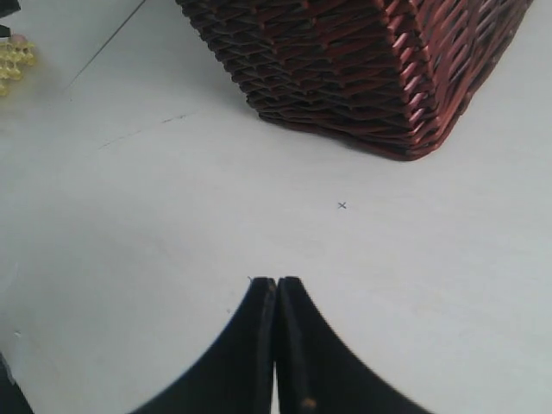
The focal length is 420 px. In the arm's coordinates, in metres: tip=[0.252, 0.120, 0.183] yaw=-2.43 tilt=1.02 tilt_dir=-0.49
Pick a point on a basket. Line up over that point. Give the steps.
Basket: at (363, 61)
Where the gripper would land: (430, 396)
Gap right in the image: about 0.011 m (measured in the arm's xy plane; from this camera angle, the point appears left of the landing spot)
Gap up in the image: about 0.206 m
Image right, in the arm's axes = (cos(yaw), sin(yaw)) = (cos(-2.43), sin(-2.43)) = (-0.757, -0.653)
Image up, in the arm's axes = (-sin(yaw), cos(yaw)) = (0.653, -0.757)
Move = gap right * image right + gap up * image up = 0.011 * (-0.757, -0.653) + 0.206 * (0.653, -0.757) = (0.126, -0.163) m
Target = tip + move = (0.252, 0.120) + (0.126, -0.163) = (0.378, -0.043) m
Length of the move = sqrt(0.126^2 + (-0.163)^2) = 0.206 m
Lined up already (within 0.02 m)? 0.206 >= 0.02, so no
